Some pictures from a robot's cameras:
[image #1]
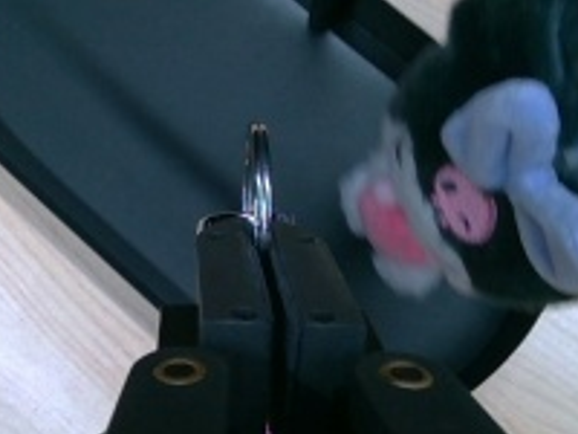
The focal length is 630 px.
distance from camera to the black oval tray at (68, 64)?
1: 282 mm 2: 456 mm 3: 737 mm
1

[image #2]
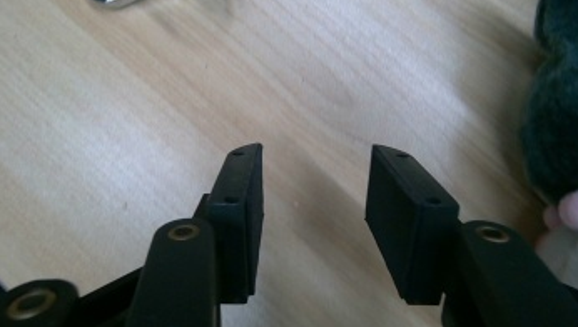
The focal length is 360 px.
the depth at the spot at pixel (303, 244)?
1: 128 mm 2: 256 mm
1

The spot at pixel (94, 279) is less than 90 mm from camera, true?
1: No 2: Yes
1

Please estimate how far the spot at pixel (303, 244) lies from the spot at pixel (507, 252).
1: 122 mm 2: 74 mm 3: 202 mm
2

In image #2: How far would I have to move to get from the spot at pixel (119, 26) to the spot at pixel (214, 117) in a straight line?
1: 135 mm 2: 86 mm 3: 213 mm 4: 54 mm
4

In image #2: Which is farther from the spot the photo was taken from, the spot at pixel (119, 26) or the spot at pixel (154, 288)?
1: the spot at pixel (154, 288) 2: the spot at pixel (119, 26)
2

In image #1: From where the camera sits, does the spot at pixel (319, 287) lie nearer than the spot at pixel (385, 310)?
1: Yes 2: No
1

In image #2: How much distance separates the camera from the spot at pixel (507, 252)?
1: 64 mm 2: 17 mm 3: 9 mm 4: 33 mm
1

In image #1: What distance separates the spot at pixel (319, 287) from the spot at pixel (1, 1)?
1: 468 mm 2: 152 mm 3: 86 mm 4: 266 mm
4

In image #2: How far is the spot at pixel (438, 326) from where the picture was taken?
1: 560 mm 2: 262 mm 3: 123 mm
3

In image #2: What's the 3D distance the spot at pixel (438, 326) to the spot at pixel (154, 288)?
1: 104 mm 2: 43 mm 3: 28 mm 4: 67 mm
1

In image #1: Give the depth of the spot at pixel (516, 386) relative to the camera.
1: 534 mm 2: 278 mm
2

